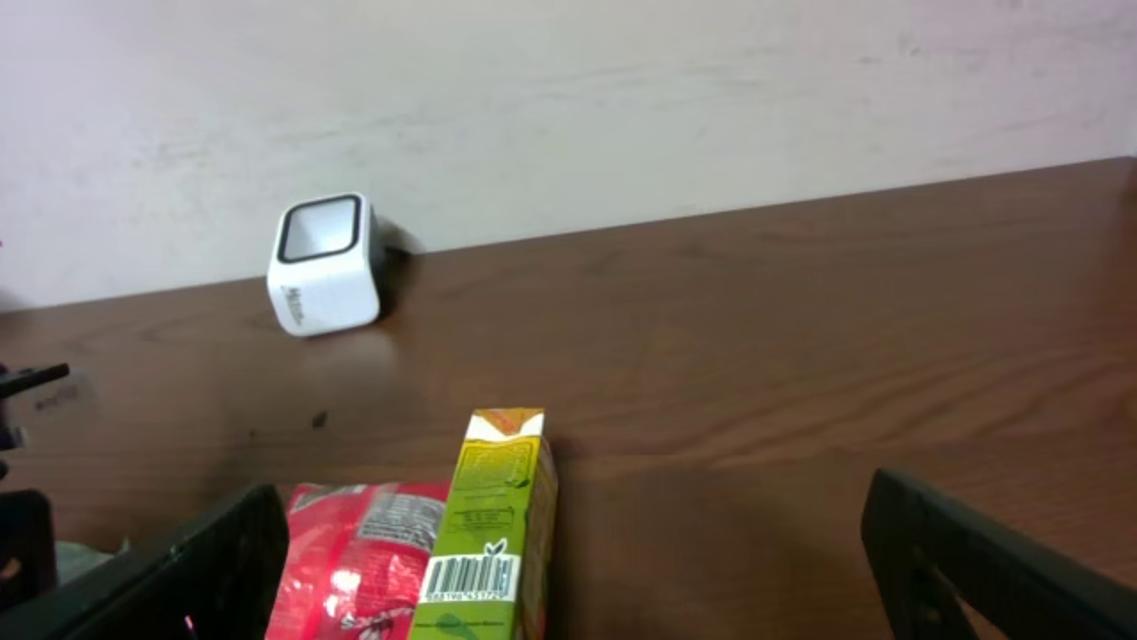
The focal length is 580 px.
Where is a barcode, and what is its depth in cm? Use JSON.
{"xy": [468, 578], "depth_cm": 21.5}
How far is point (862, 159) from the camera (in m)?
0.58
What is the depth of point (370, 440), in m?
0.38
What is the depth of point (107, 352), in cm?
54.5
